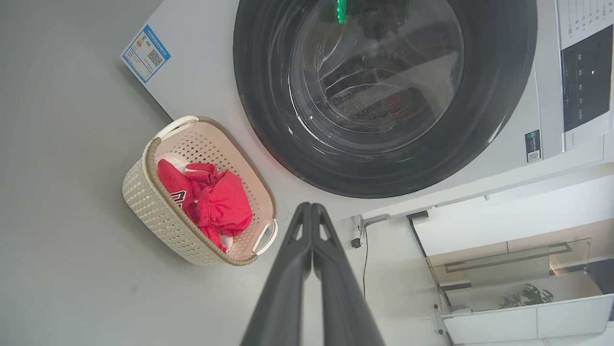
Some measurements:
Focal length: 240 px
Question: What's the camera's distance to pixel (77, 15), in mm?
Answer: 389 mm

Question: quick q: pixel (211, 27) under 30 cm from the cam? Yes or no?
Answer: no

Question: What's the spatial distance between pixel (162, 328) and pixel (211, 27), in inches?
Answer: 22.6 in

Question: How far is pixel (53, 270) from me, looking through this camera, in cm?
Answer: 31.2 cm

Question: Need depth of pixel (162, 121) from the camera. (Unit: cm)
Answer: 52.6 cm

